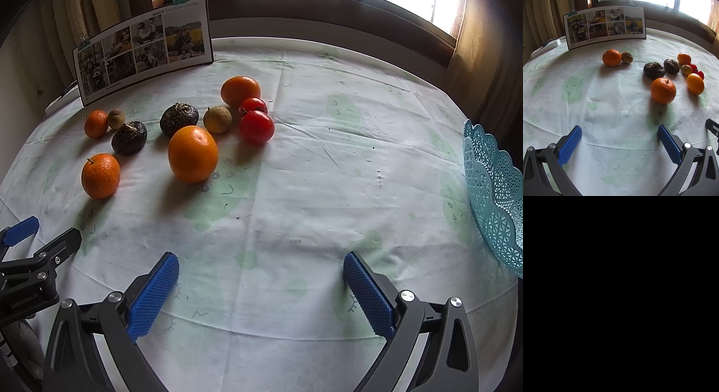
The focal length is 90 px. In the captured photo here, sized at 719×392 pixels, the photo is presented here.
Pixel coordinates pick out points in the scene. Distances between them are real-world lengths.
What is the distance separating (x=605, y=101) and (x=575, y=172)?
0.356 ft

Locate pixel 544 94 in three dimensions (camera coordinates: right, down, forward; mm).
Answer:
(-158, -7, 143)

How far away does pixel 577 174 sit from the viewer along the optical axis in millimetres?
74

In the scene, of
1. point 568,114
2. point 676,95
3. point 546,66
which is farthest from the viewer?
point 546,66

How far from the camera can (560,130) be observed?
0.105 metres

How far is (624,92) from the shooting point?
0.144 meters

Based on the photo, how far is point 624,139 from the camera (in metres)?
0.104

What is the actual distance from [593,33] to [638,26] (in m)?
0.168

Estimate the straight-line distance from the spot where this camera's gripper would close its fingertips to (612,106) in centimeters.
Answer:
2.7

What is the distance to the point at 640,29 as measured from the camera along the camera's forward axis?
273 millimetres

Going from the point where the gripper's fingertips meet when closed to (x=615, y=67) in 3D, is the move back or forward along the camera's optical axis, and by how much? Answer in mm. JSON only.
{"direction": "forward", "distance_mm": 53}

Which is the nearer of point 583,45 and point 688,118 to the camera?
point 688,118

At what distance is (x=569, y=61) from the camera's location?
0.680ft

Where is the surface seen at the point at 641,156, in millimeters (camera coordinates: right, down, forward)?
(24, 69, 91)

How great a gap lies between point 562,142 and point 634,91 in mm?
122

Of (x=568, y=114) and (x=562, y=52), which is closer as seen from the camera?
(x=568, y=114)

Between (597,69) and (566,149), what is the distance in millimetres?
155

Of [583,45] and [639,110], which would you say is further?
[583,45]

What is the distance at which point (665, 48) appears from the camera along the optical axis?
258 millimetres

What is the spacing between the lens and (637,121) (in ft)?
0.384

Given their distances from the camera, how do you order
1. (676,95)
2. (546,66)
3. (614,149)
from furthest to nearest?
(546,66), (676,95), (614,149)

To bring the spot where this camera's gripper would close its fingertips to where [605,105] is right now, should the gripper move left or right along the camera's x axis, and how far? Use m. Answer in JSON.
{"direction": "left", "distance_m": 0.020}

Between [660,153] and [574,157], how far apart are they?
106mm

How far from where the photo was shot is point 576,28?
21.7 cm

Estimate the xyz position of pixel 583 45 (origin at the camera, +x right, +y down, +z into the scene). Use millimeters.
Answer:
(-127, -178, 262)

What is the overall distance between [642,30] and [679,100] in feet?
0.970

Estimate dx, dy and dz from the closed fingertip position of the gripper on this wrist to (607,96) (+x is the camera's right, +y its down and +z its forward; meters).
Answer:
(-0.019, -0.039, 0.010)
